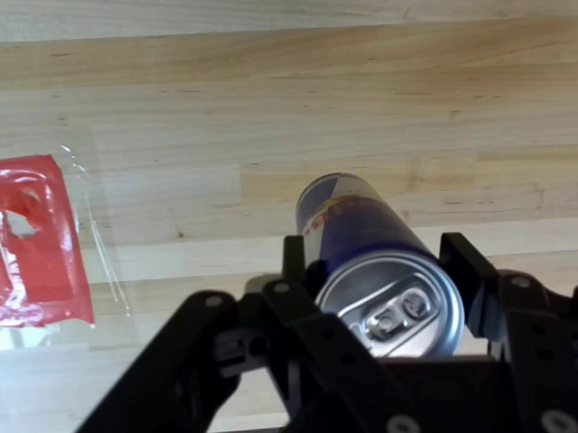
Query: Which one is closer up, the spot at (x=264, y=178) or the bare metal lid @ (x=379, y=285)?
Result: the bare metal lid @ (x=379, y=285)
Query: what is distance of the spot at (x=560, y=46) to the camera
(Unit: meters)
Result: 0.324 m
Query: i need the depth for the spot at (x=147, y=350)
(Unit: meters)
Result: 0.100 m
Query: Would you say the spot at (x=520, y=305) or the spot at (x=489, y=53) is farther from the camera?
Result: the spot at (x=489, y=53)
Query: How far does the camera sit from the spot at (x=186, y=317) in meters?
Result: 0.112 m
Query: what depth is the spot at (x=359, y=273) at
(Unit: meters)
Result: 0.145 m
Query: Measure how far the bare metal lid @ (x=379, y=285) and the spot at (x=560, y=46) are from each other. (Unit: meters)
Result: 0.288 m
